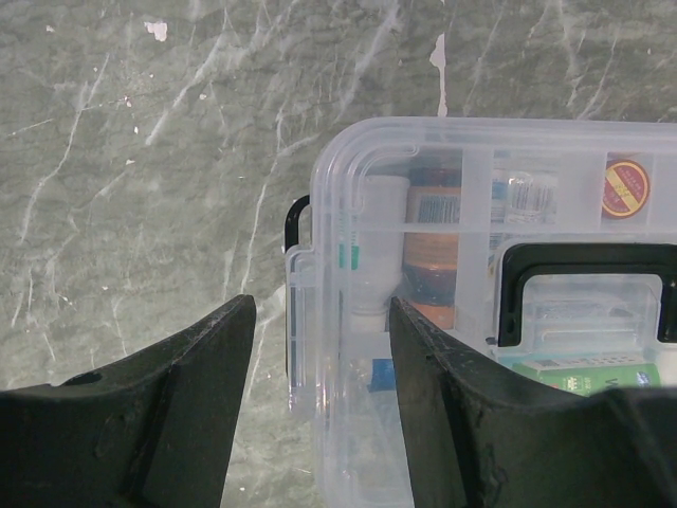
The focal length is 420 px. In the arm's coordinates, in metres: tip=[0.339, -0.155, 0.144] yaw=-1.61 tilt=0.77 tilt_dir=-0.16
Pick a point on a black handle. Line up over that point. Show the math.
Black handle: pixel (525, 259)
Spot straight below the gripper: (340, 306)
Error right in the image ≈ 0.069 m
Error up in the image ≈ 0.017 m
Image right, in the arm's axes = (cos(yaw), sin(yaw)) = (cos(-1.61), sin(-1.61)) = (-0.039, -0.999)
Image up, in the arm's axes = (-sin(yaw), cos(yaw)) = (0.999, -0.039)
Move = error right × image right + error up × image up = 0.069 × (-0.039, -0.999) + 0.017 × (0.999, -0.039) = (0.014, -0.070) m
Target = tip + move = (0.339, -0.155) + (0.014, -0.070) = (0.353, -0.225) m
Length of the move = √(0.014² + (-0.070)²) = 0.071 m
Lined up already (within 0.02 m)? 0.071 ≥ 0.02, so no
